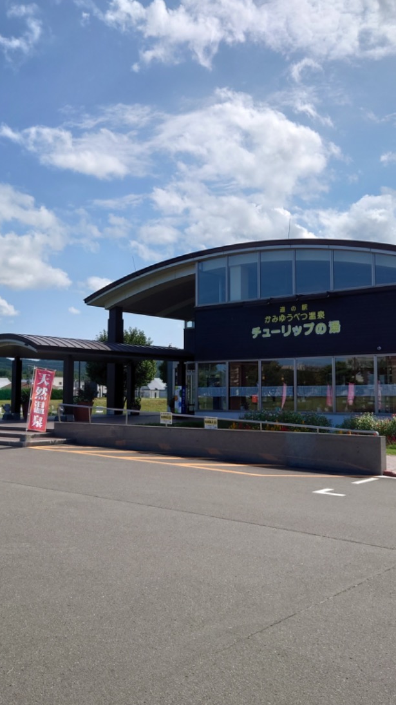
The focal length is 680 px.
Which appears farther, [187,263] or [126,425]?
[187,263]

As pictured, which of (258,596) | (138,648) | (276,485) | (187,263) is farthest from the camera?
(187,263)

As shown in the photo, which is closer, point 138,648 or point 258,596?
point 138,648

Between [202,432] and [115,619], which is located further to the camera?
[202,432]

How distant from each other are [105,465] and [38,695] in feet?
39.0

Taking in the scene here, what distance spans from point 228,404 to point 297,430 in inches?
226

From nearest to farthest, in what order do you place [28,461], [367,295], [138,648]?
[138,648], [28,461], [367,295]

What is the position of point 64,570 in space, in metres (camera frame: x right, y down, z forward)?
(-1.31, 2.13, 6.77)

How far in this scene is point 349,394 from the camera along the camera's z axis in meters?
25.0

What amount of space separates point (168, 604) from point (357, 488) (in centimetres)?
822

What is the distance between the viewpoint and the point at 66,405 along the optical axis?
25.9 metres

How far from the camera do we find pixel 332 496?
12041mm

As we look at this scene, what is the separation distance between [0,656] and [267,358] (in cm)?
2317

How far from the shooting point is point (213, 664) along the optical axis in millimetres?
4561

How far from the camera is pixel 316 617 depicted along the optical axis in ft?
18.1

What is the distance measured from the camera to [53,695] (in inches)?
162

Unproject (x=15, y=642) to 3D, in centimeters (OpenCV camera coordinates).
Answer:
(-129, 205, 494)

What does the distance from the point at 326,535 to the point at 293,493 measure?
3.60 metres

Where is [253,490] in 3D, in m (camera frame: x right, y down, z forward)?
(1.01, 2.50, 12.55)

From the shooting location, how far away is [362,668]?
4.55 meters

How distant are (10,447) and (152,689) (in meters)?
17.4

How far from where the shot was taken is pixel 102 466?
51.7 feet

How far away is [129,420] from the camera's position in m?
31.0
